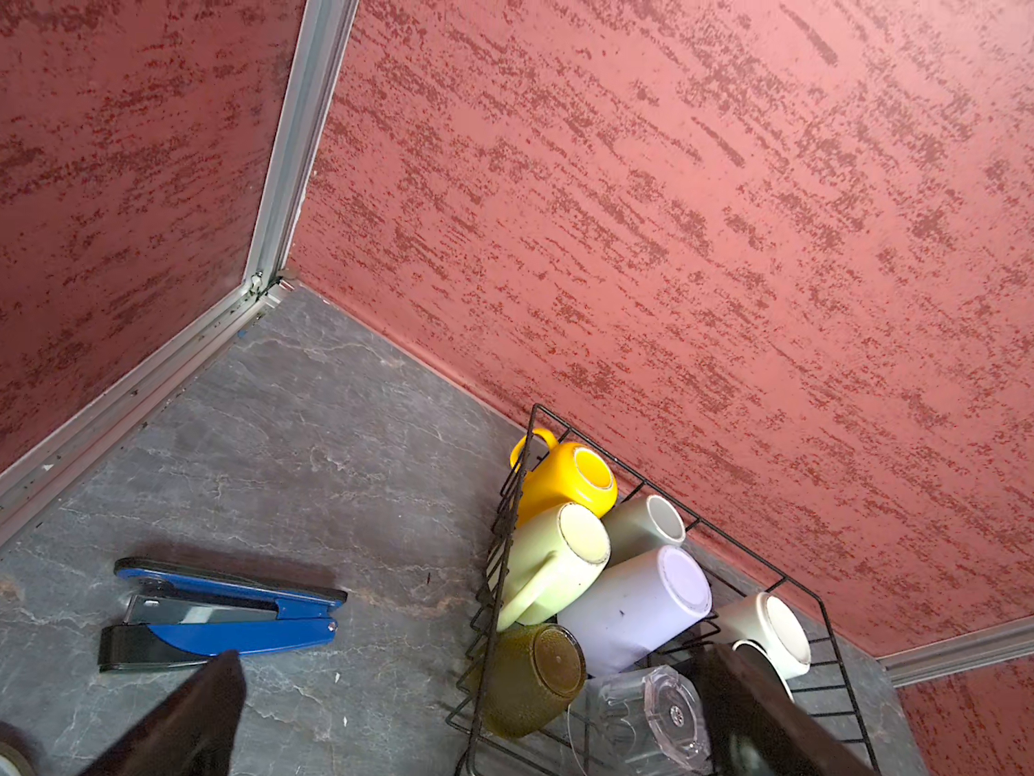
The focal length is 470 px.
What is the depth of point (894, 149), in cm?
40.3
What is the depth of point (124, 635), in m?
0.293
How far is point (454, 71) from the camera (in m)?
0.449
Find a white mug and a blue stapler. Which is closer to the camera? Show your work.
White mug: at (562, 543), depth: about 39.2 cm
Blue stapler: at (199, 614), depth: about 32.1 cm
Comparison: 32.1 < 39.2
Closer to the camera: blue stapler
